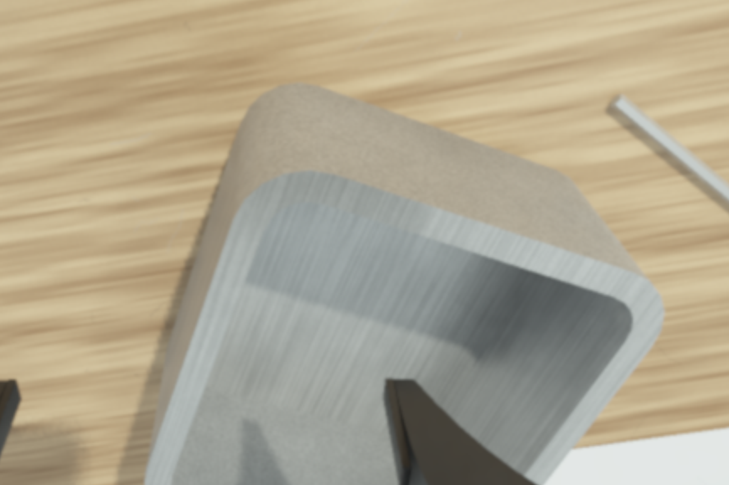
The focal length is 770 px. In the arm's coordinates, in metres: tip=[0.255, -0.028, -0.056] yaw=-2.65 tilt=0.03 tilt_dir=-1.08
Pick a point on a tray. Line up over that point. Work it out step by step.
Tray: pixel (377, 319)
Going straight down, the gripper lands at: (213, 284)
Gap right in the image ≈ 0.041 m
Gap up in the image ≈ -0.039 m
Image right, in the arm's axes = (cos(yaw), sin(yaw)) = (cos(-2.65), sin(-2.65)) = (-0.882, -0.472)
Image up, in the arm's axes = (-sin(yaw), cos(yaw)) = (0.472, -0.882)
Move = gap right * image right + gap up * image up = 0.041 * (-0.882, -0.472) + (-0.039) * (0.472, -0.882) = (-0.055, 0.015) m
Goal = tip + move = (0.255, -0.028) + (-0.055, 0.015) = (0.200, -0.013) m
Length of the move = sqrt((-0.055)^2 + 0.015^2) = 0.057 m
Lined up before the move (within 0.02 m)? 0.057 >= 0.02, so no
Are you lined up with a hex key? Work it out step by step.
Hex key: pixel (714, 181)
Going straight down, the gripper lands at: (213, 284)
Gap right in the image ≈ 0.119 m
Gap up in the image ≈ 0.002 m
Image right, in the arm's axes = (cos(yaw), sin(yaw)) = (cos(-2.65), sin(-2.65)) = (-0.882, -0.472)
Image up, in the arm's axes = (-sin(yaw), cos(yaw)) = (0.472, -0.882)
Move = gap right * image right + gap up * image up = 0.119 * (-0.882, -0.472) + 0.002 * (0.472, -0.882) = (-0.104, -0.058) m
Goal = tip + move = (0.255, -0.028) + (-0.104, -0.058) = (0.151, -0.086) m
Length of the move = sqrt((-0.104)^2 + (-0.058)^2) = 0.119 m
Lined up (within 0.02 m)? 0.119 >= 0.02, so no
